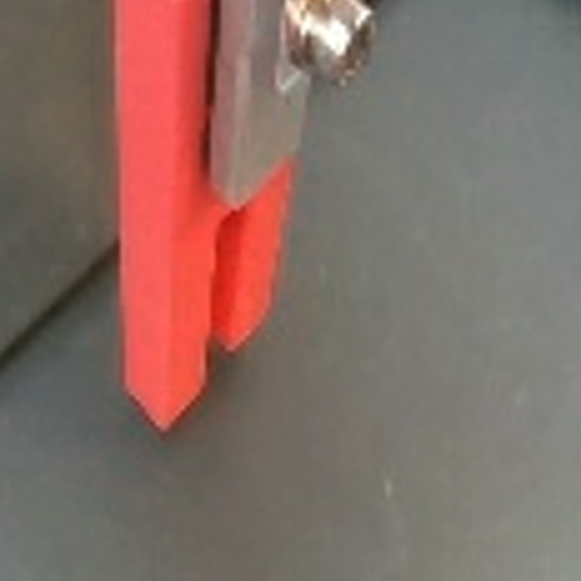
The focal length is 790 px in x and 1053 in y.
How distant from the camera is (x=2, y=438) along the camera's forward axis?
0.20 meters

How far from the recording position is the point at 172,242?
15.1 centimetres

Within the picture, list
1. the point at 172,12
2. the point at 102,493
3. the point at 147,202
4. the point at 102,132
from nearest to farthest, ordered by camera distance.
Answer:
the point at 172,12 → the point at 147,202 → the point at 102,493 → the point at 102,132

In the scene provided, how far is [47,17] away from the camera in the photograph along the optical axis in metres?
0.20

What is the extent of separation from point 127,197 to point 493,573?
11.6 cm

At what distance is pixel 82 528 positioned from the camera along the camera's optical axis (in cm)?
19.1

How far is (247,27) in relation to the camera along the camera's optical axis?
0.392ft

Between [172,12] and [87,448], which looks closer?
[172,12]

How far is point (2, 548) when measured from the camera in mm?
185

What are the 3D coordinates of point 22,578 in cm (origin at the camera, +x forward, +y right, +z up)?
(18.3, -6.5, -5.3)

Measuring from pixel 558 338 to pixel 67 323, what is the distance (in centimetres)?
13.9

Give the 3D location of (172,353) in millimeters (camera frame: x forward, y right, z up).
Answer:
(175, -27, -11)

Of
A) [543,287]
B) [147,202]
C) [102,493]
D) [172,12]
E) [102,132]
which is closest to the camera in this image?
[172,12]

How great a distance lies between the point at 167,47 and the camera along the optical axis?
0.12 m

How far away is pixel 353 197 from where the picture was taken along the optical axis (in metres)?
0.25

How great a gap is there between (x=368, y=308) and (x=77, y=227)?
8.5 centimetres

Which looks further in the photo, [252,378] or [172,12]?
[252,378]

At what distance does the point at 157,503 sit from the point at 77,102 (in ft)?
0.28

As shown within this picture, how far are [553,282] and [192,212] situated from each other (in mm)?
136

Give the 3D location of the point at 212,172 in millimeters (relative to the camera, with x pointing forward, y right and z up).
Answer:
(141, -14, 16)

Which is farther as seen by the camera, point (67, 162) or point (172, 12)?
point (67, 162)

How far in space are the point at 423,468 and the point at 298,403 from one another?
3.4 centimetres

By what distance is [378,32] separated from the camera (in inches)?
11.39
